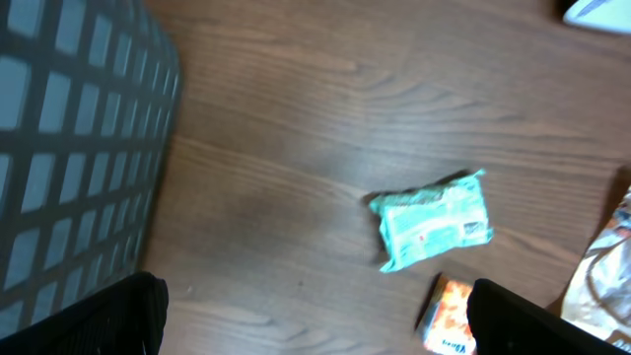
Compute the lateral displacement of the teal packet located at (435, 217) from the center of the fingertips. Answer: Measured left/right from the fingertips, the teal packet located at (435, 217) sits 0.117 m right.
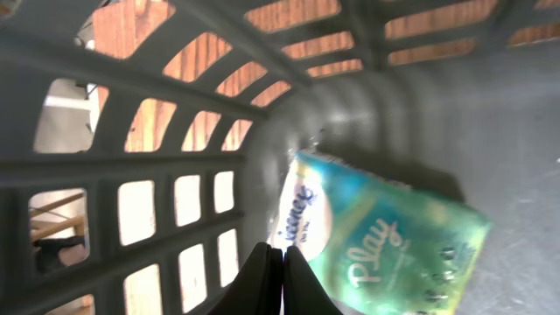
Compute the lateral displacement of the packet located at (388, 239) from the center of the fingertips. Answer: Measured left/right from the fingertips, the packet located at (388, 239) sits 0.040 m right.
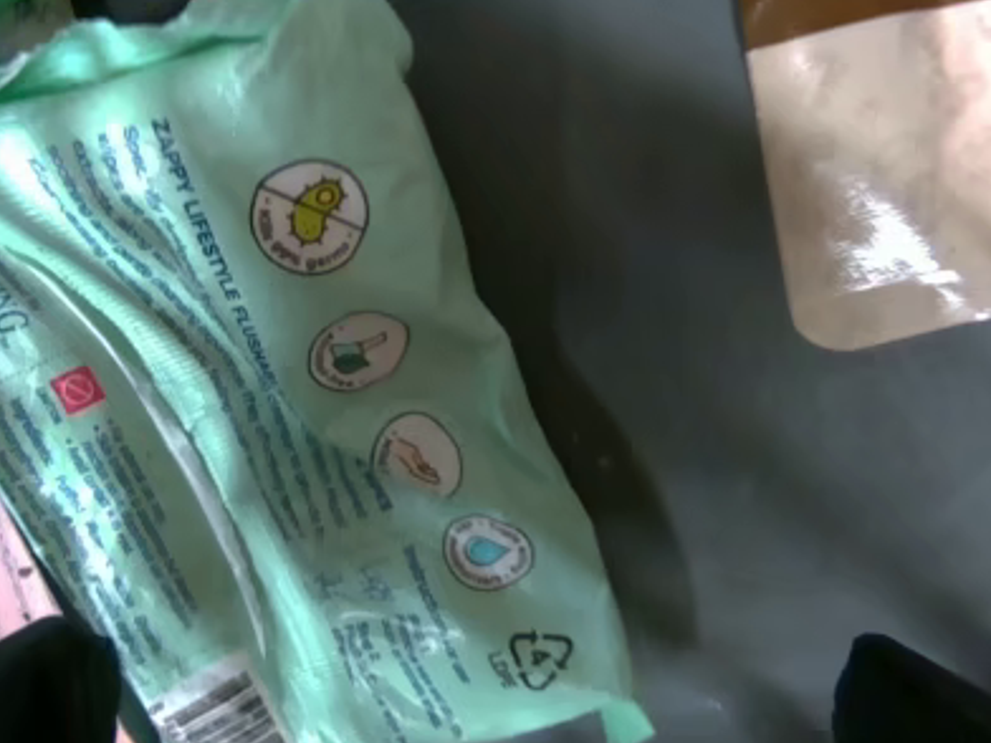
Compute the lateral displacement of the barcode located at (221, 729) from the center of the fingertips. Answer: Measured left/right from the fingertips, the barcode located at (221, 729) sits 0.037 m left.
